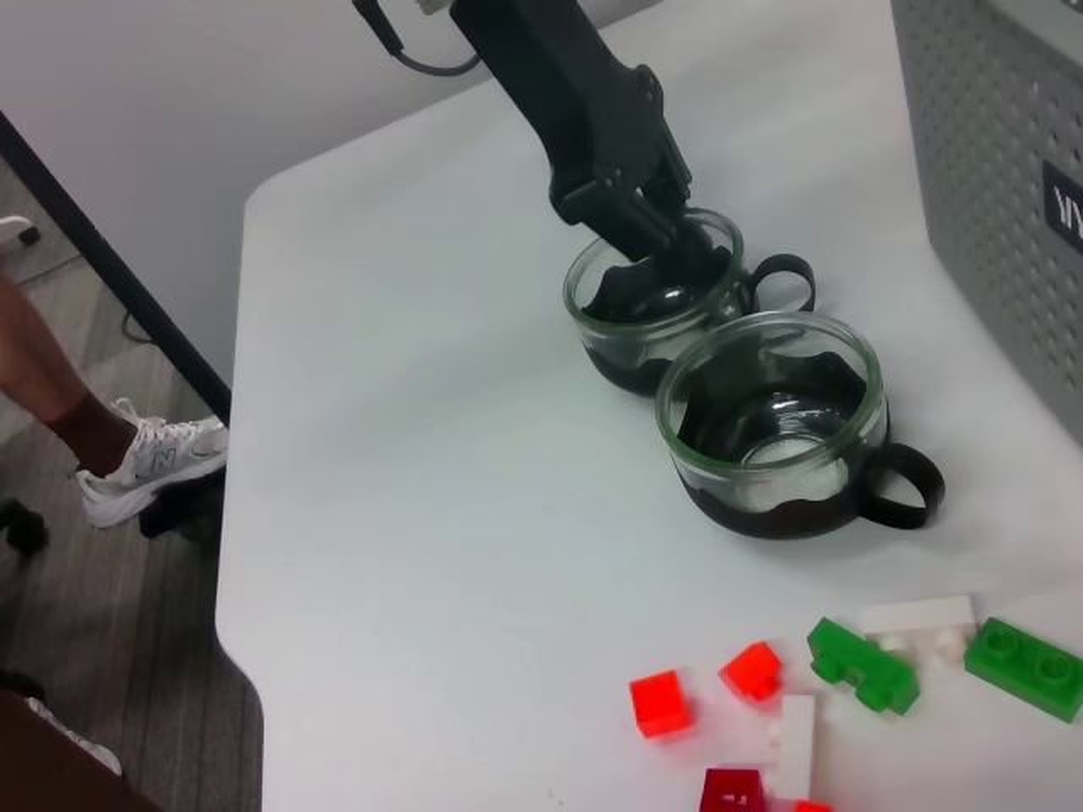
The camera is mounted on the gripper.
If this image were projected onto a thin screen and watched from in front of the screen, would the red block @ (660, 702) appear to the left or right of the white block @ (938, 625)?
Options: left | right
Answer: left
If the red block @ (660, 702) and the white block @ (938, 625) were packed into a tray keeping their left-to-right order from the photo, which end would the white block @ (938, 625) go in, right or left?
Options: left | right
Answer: right
